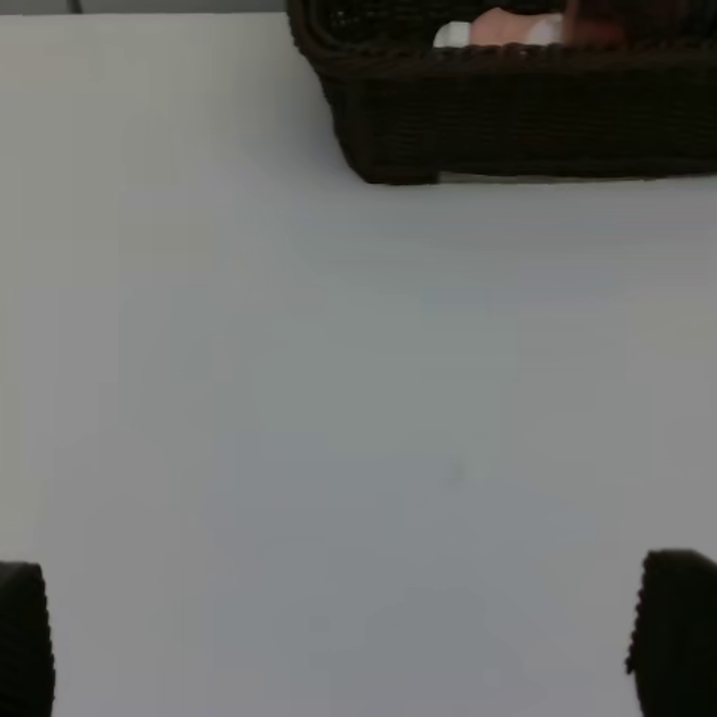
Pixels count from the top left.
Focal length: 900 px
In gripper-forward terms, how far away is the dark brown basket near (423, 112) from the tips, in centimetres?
39.4 centimetres

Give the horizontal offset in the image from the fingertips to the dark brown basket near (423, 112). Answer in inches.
Right 2.2 inches

